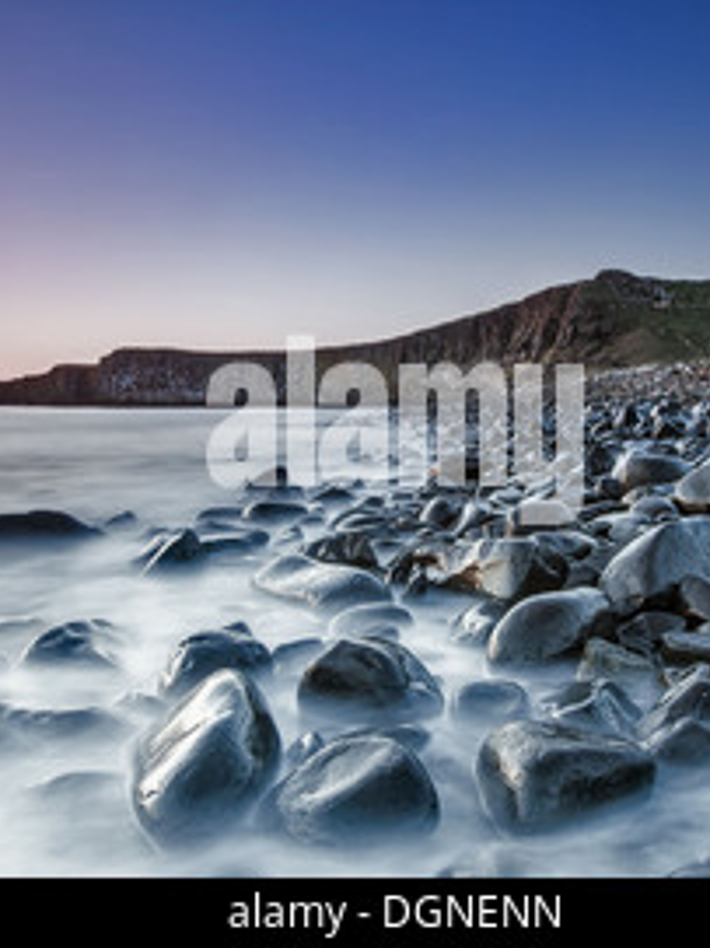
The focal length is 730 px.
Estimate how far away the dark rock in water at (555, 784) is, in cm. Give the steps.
Endpoints: (475, 776), (656, 776)
Actual span ≈ 32.7 cm
Span in the image = 656 − 475 = 181 px
Distance from the camera = focal length × actual span / span in the image = 730 × 32.7 / 181 = 131.9 cm
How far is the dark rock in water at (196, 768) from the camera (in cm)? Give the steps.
Endpoints: (139, 824), (269, 706)
Actual span ≈ 33.0 cm
Span in the image = √((269 − 139)² + (824 − 706)²) = 176 px
Distance from the camera = focal length × actual span / span in the image = 730 × 33.0 / 176 = 136.9 cm
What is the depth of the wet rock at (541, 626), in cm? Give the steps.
Endpoints: (487, 644), (611, 607)
Actual span ≈ 36.7 cm
Span in the image = √((611 − 487)² + (644 − 607)²) = 129 px
Distance from the camera = focal length × actual span / span in the image = 730 × 36.7 / 129 = 207.7 cm
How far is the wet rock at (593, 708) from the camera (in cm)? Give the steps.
Endpoints: (545, 700), (638, 723)
Actual span ≈ 21.6 cm
Span in the image = √((638 − 545)² + (723 − 700)²) = 96 px
Distance from the camera = focal length × actual span / span in the image = 730 × 21.6 / 96 = 164.3 cm
